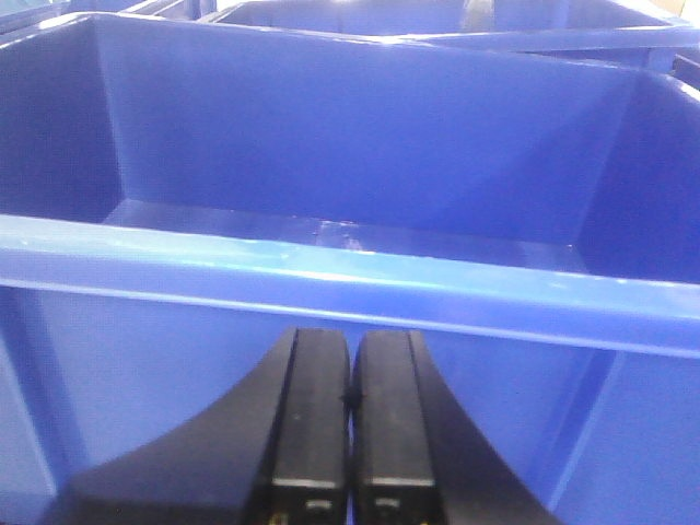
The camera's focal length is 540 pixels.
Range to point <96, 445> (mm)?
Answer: Approximately 231 millimetres.
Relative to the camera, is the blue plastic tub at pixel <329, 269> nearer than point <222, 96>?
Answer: yes
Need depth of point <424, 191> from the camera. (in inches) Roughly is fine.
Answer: That's 19 inches.
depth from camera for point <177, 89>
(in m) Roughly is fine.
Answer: Around 0.47 metres.
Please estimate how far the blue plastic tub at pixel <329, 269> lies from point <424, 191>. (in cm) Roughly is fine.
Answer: Close to 35 centimetres.
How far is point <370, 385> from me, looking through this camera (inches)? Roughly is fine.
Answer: About 4 inches.
